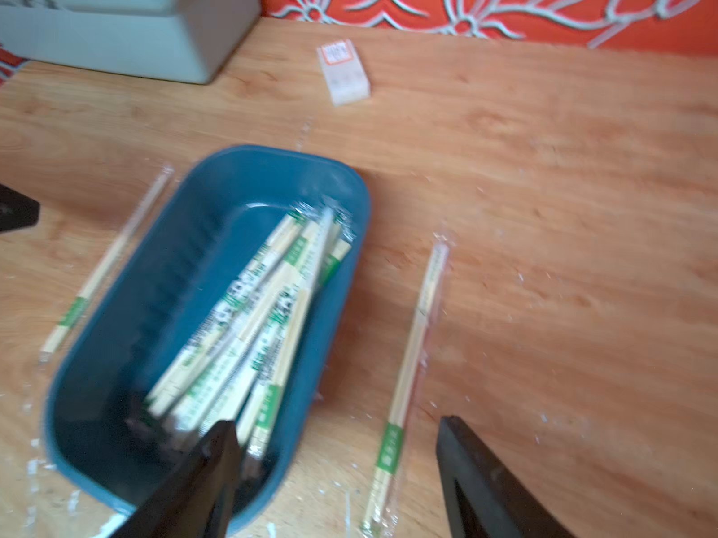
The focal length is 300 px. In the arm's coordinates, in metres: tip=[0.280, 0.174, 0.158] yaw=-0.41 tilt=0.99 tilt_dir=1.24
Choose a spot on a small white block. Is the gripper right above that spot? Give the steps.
Small white block: at (344, 75)
Going straight down, the gripper lands at: (360, 442)
Gap right in the picture ≈ -0.010 m
Gap up in the picture ≈ 0.382 m
Picture right, in the arm's axes = (cos(yaw), sin(yaw)) = (cos(-0.41), sin(-0.41)) = (0.917, -0.399)
Picture up, in the arm's axes = (-sin(yaw), cos(yaw)) = (0.399, 0.917)
Move = gap right × picture right + gap up × picture up = -0.010 × (0.917, -0.399) + 0.382 × (0.399, 0.917) = (0.143, 0.354) m
New position = tip + move = (0.280, 0.174) + (0.143, 0.354) = (0.423, 0.528) m
Length of the move = √(0.143² + 0.354²) = 0.382 m
Lined up (within 0.02 m)? 0.382 ≥ 0.02, so no
